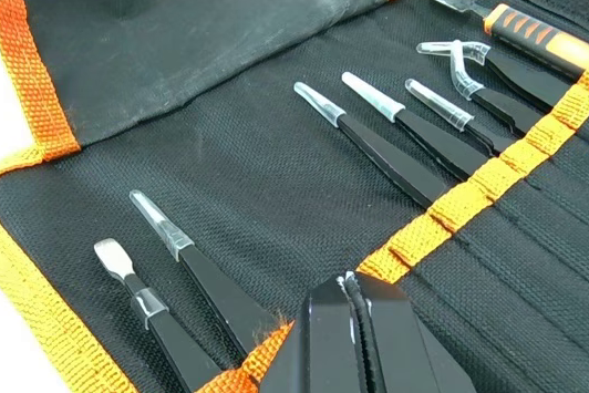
in this photo, which way does the black tweezer have to slide to end up at the orange-striped handle: right or left?
Right.
Judging by the image, which way, down or up, should the black tweezer go to reach the orange-striped handle?
Up.
